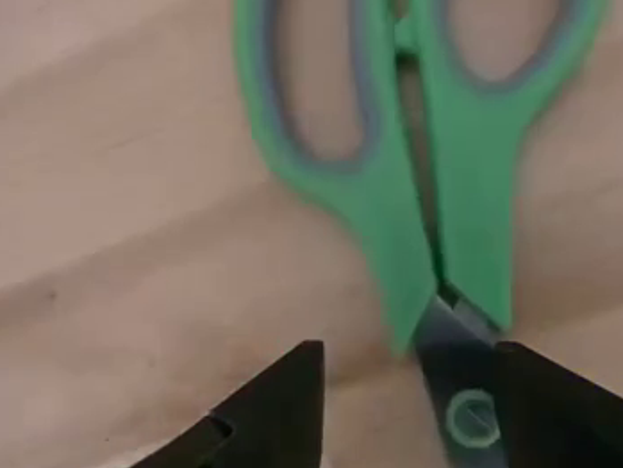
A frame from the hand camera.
Please tell me the depth of point (x=384, y=258) as seen from the camera. Answer in inches. Round it. Say it as you would aloud.
five inches
Tell me the distance from the viewpoint to point (x=122, y=327). Answer in inches. Round it. Say it as you would aloud.
six inches
please estimate depth for point (x=377, y=124)
Answer in inches. Round it. Say it as you would aloud.
five inches
